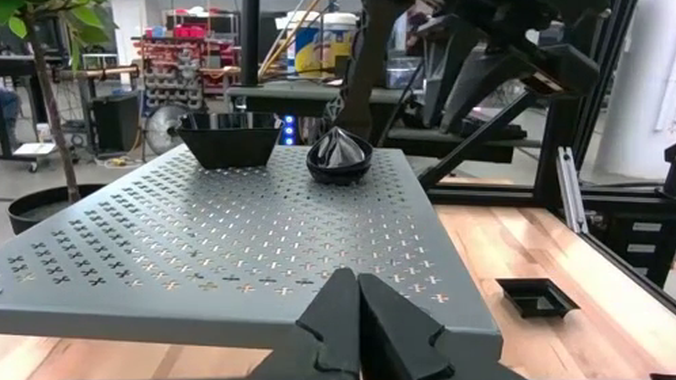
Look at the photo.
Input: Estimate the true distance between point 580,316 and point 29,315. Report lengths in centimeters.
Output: about 49.9cm
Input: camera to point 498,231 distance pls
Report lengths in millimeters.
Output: about 670mm
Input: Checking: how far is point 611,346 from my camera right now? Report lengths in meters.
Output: about 0.425m
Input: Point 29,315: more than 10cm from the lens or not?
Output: yes
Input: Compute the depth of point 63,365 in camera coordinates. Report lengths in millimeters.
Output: about 342mm
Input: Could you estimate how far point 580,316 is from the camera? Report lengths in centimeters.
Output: about 47.1cm
